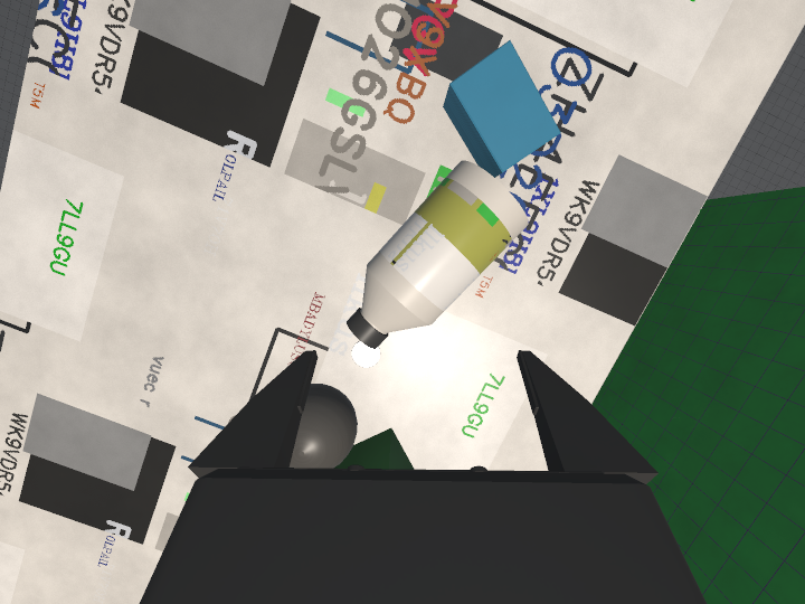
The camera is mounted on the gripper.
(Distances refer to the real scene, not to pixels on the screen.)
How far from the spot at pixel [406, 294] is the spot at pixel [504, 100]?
5.5 inches
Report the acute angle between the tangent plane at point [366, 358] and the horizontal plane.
0 degrees
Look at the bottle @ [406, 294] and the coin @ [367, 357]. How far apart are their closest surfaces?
0.7 inches
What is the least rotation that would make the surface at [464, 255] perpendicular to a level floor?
71 degrees
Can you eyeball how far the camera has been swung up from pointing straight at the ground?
10 degrees
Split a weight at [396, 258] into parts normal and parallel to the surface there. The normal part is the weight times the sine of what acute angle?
51 degrees
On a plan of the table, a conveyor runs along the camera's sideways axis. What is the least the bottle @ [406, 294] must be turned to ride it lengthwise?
47 degrees
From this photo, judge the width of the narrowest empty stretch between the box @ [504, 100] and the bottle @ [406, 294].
0.5 inches
